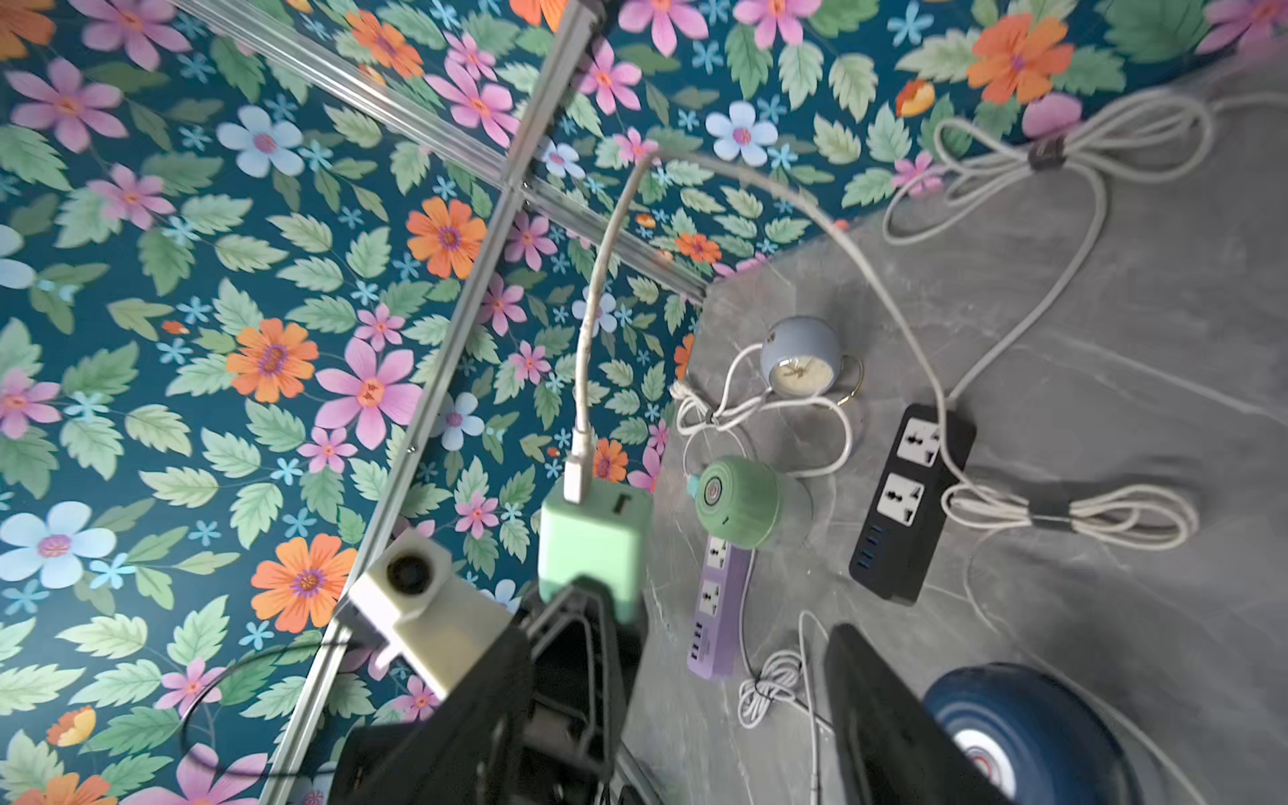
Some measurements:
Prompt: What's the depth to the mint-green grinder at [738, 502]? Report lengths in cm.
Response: 44.2

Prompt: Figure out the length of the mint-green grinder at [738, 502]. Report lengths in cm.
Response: 12.5

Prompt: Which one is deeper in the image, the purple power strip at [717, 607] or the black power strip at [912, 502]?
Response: purple power strip

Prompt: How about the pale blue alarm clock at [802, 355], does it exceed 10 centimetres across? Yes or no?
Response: No.

